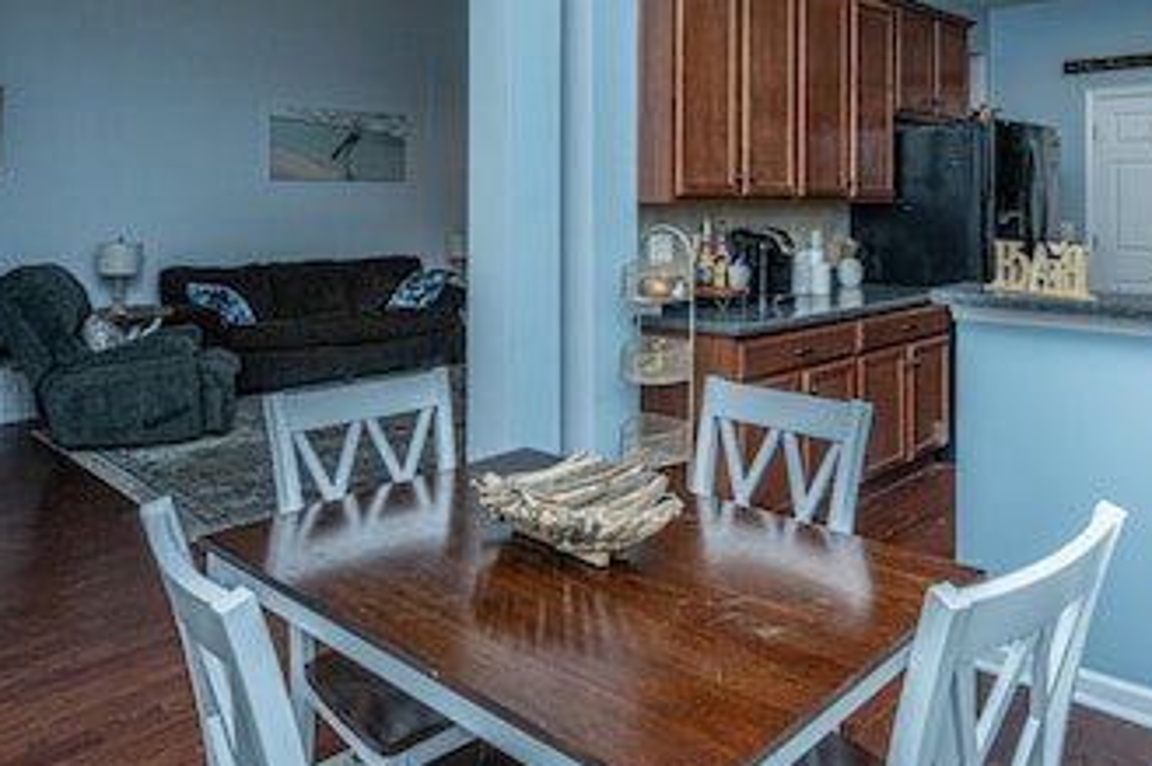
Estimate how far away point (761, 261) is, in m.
4.461
